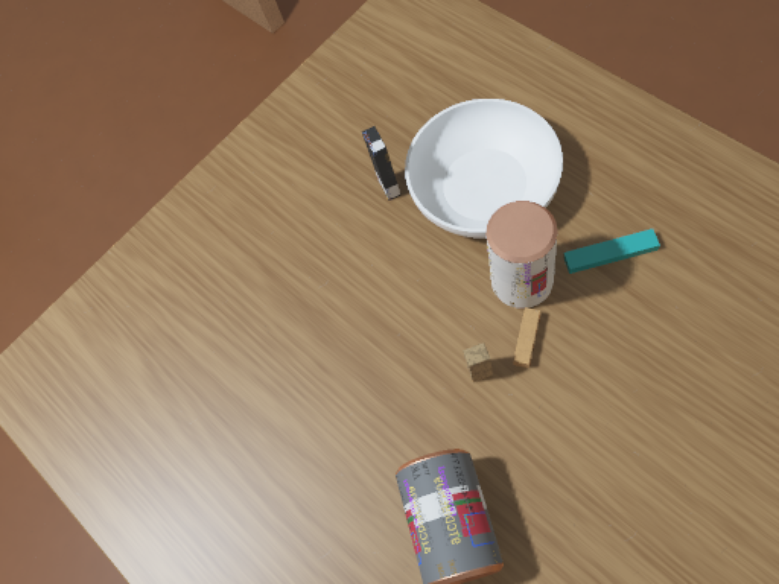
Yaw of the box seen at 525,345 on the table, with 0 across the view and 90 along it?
75 degrees
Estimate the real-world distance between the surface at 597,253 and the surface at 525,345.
130 millimetres
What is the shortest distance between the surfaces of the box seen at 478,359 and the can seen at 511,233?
64 millimetres
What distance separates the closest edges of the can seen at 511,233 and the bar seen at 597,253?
17 millimetres
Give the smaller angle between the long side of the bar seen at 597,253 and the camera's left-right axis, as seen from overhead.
12 degrees
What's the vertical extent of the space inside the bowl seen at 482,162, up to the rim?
44 millimetres
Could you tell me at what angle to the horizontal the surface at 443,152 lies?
33 degrees
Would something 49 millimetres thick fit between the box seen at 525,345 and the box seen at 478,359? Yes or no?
no
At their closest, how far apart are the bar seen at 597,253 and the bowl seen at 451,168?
48 millimetres
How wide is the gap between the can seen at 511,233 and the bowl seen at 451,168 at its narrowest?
11 millimetres
